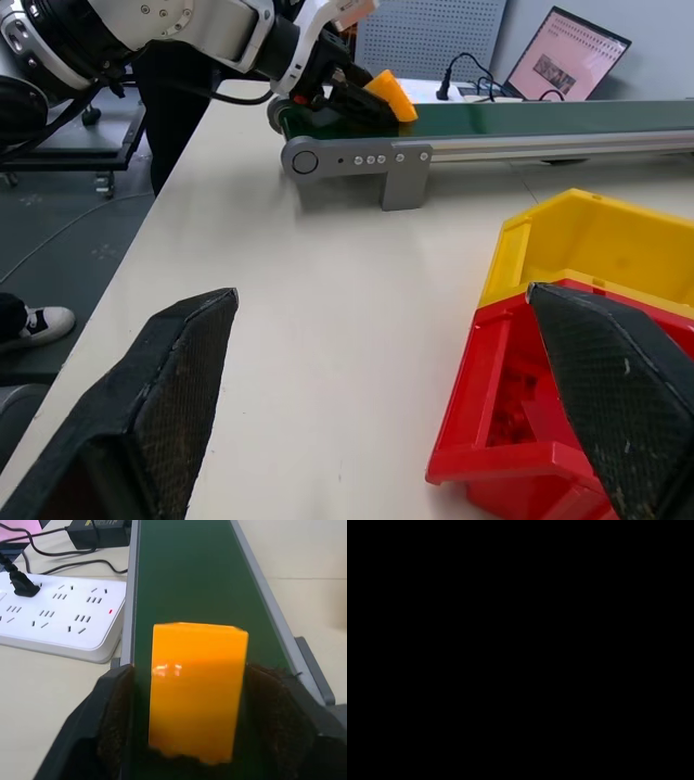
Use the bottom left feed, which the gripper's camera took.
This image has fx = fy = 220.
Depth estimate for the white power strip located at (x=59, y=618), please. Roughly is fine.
24 cm

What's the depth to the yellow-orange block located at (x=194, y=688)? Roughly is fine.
9 cm

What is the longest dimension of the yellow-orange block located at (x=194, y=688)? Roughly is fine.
5 cm

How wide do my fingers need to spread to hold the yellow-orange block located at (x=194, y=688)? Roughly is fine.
4 cm

